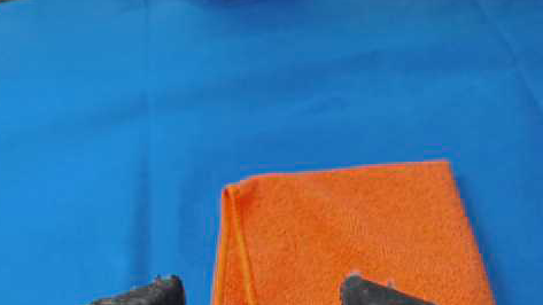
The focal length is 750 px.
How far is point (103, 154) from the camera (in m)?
0.54
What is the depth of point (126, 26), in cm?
67.7
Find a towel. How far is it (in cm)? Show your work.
Pixel: (387, 224)
Endpoints: (214, 279), (480, 257)
Span in the image = sqrt((480 - 214)^2 + (279 - 257)^2) = 267 px
True span: about 14.8 cm
Depth = focal length * true span / span in the image = 750 * 14.8 / 267 = 41.6 cm
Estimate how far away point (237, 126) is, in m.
0.54
